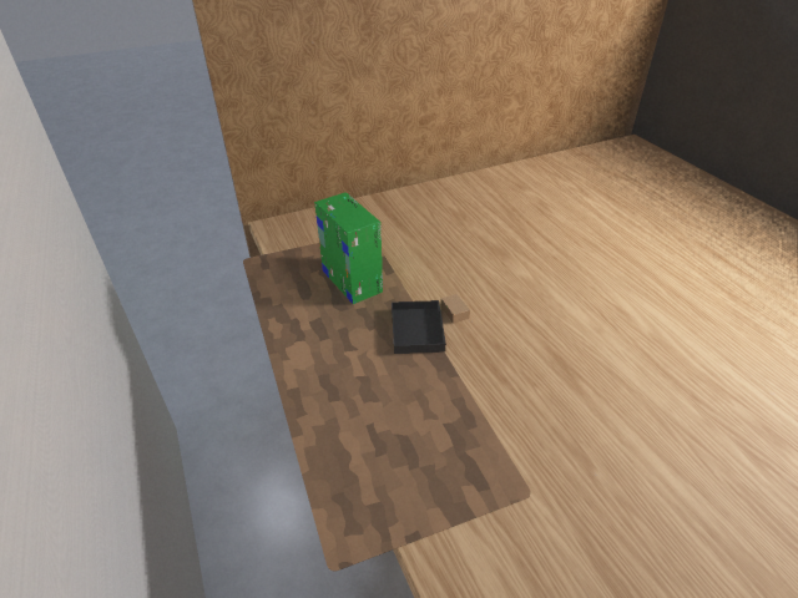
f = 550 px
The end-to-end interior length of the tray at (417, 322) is 11.0 centimetres.
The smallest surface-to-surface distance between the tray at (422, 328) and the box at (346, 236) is 5.2 centimetres.
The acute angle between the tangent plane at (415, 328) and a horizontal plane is 0°.
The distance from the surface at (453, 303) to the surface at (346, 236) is 23.1 centimetres.
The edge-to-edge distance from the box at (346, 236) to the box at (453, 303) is 11.6 centimetres.
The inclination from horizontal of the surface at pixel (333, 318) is 0°.
